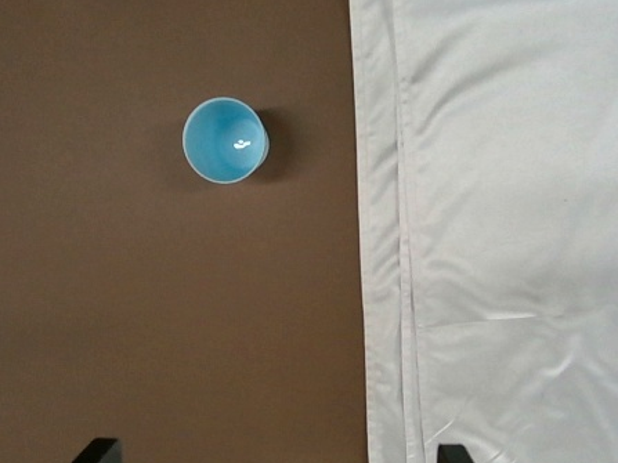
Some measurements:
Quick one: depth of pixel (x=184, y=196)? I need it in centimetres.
58.8 centimetres

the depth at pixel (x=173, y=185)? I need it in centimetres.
58.8 centimetres

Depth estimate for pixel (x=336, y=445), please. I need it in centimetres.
60.3 centimetres

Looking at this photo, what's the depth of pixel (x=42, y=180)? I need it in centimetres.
60.0 centimetres

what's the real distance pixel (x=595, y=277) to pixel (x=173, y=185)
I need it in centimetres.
45.9 centimetres

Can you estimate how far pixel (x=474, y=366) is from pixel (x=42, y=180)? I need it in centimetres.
52.2 centimetres

